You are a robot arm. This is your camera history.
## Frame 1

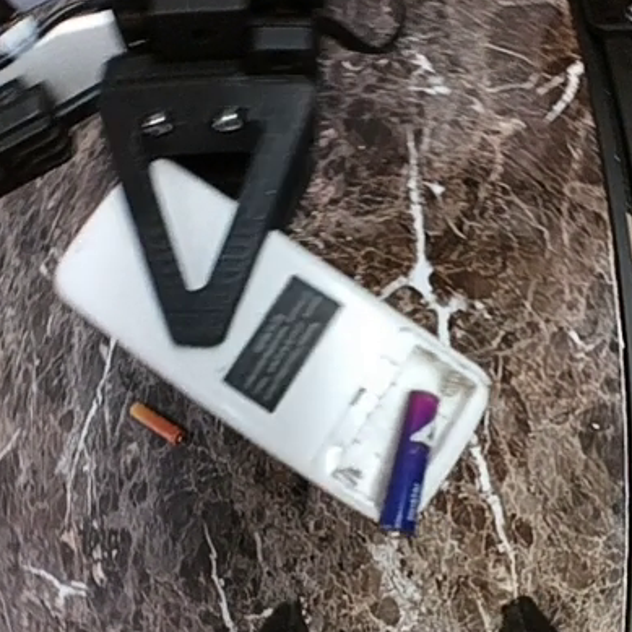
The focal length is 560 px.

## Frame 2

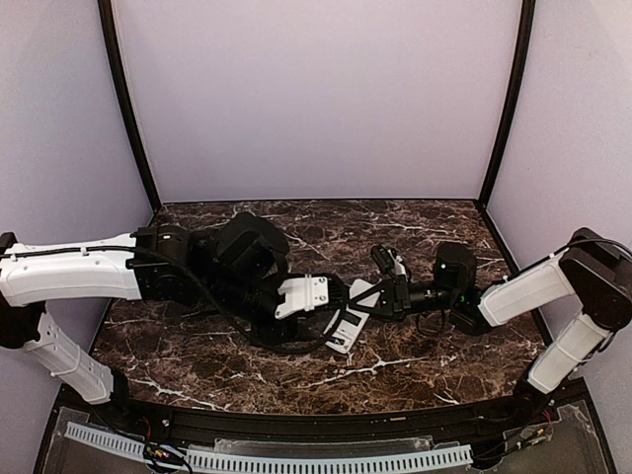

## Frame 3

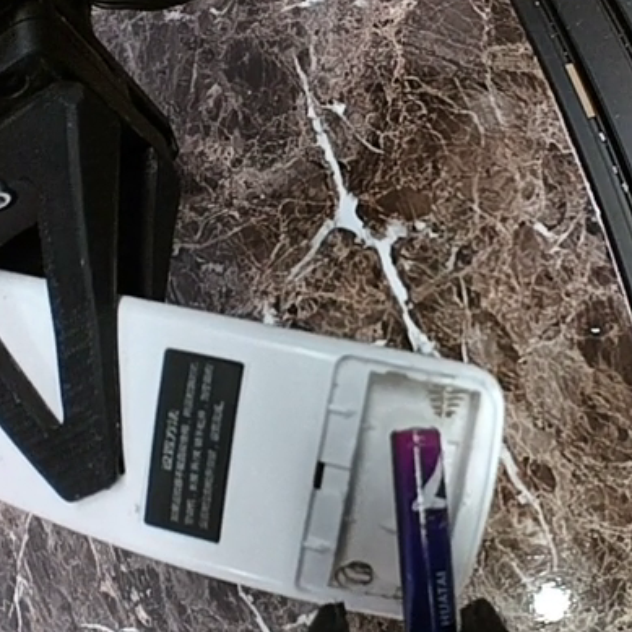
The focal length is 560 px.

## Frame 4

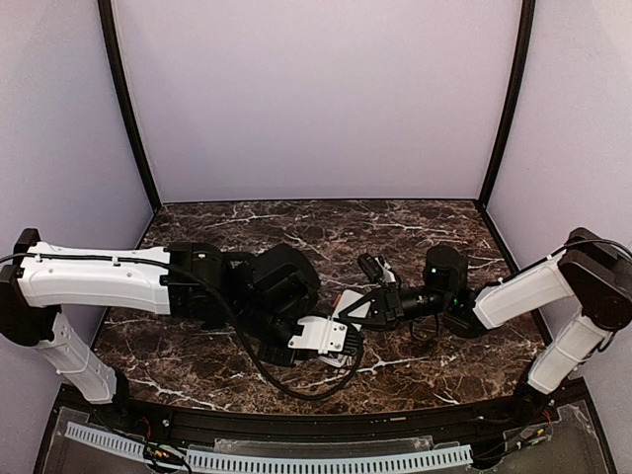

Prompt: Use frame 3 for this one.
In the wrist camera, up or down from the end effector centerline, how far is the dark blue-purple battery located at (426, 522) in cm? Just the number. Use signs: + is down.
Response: -1.4

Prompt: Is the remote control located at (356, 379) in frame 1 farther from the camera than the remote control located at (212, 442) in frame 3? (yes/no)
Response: yes

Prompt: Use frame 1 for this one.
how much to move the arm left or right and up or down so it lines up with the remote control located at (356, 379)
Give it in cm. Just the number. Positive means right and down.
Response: -1.3, -1.1

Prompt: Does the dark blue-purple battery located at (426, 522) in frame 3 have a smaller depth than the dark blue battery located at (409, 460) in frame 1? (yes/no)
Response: yes

